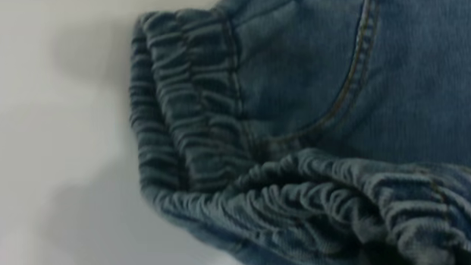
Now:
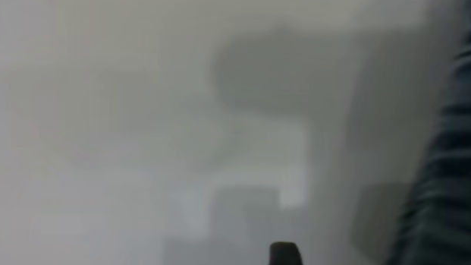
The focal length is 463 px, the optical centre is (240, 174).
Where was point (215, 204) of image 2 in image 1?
out of view
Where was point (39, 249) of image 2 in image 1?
out of view
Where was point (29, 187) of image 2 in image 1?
out of view
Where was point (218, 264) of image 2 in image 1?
out of view
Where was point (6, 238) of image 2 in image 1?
out of view
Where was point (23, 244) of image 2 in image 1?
out of view
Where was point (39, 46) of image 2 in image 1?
out of view
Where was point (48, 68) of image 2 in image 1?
out of view
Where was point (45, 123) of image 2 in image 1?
out of view
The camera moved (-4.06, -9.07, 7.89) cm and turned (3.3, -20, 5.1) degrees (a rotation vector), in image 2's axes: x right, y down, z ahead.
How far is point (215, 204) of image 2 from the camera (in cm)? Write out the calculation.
In image 1: out of view, so can't triangulate
Depth ~ 17.1 cm
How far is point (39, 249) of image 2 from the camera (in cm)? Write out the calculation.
In image 1: out of view, so can't triangulate
Depth ~ 18.0 cm
